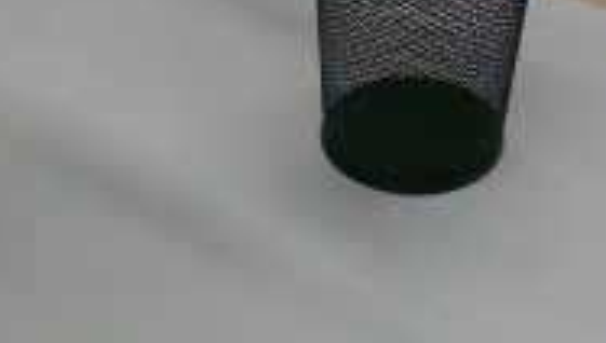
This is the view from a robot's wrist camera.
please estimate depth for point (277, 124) Its depth is about 34.3 cm.
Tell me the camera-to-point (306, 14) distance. Looks like 42.8 cm.
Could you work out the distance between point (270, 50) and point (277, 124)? 7.0 cm
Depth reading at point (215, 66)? 38.7 cm, roughly.
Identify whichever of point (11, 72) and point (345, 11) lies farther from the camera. Point (11, 72), I'd say.
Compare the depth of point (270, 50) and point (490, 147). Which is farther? The farther one is point (270, 50).
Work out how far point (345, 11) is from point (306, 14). Approximately 17.1 cm.
